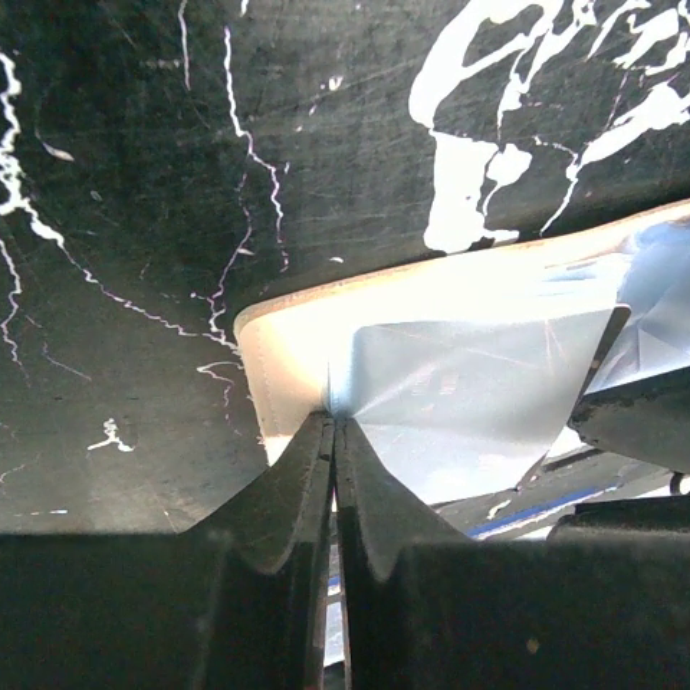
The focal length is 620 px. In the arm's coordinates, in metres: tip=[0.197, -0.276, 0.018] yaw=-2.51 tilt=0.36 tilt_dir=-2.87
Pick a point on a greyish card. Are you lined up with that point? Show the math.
Greyish card: pixel (462, 396)
Where the gripper would land: (325, 411)
Gap right in the picture ≈ 0.030 m
Gap up in the picture ≈ 0.008 m
Picture right, in the arm's axes = (cos(yaw), sin(yaw)) = (cos(-2.51), sin(-2.51)) = (-0.807, -0.590)
Picture up, in the arm's axes = (-sin(yaw), cos(yaw)) = (0.590, -0.807)
Move = gap right × picture right + gap up × picture up = 0.030 × (-0.807, -0.590) + 0.008 × (0.590, -0.807) = (-0.019, -0.024) m
New position = tip + move = (0.197, -0.276) + (-0.019, -0.024) = (0.178, -0.300) m
Length of the move = √((-0.019)² + (-0.024)²) = 0.031 m
Lined up (within 0.02 m)? 0.031 ≥ 0.02, so no
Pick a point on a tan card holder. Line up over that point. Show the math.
Tan card holder: pixel (278, 352)
Where the gripper would land: (325, 411)
Gap right in the picture ≈ -0.010 m
Gap up in the picture ≈ 0.037 m
Picture right, in the arm's axes = (cos(yaw), sin(yaw)) = (cos(-2.51), sin(-2.51)) = (-0.807, -0.590)
Picture up, in the arm's axes = (-sin(yaw), cos(yaw)) = (0.590, -0.807)
Move = gap right × picture right + gap up × picture up = -0.010 × (-0.807, -0.590) + 0.037 × (0.590, -0.807) = (0.030, -0.024) m
New position = tip + move = (0.197, -0.276) + (0.030, -0.024) = (0.227, -0.300) m
Length of the move = √(0.030² + (-0.024)²) = 0.038 m
Lined up already (within 0.02 m)? 0.038 ≥ 0.02, so no
